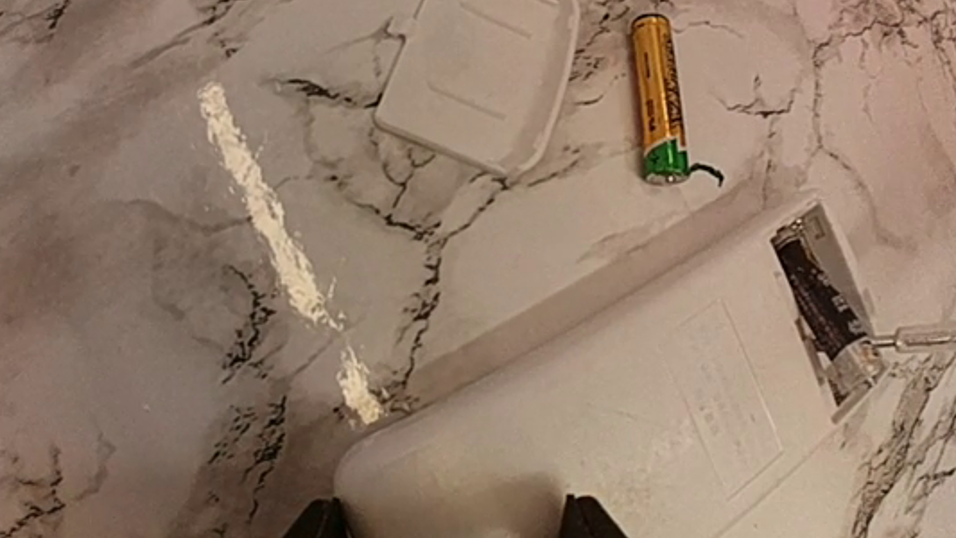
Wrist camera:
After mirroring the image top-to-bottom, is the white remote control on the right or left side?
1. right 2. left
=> 1. right
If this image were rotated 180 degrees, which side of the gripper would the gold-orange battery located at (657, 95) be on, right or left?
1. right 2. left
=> 2. left
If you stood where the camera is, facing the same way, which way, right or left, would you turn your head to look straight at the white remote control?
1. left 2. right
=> 2. right
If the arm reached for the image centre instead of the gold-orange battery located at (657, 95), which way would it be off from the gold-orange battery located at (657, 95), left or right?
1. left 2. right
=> 1. left
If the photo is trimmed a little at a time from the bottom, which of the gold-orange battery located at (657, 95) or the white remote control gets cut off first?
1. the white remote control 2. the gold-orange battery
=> 1. the white remote control
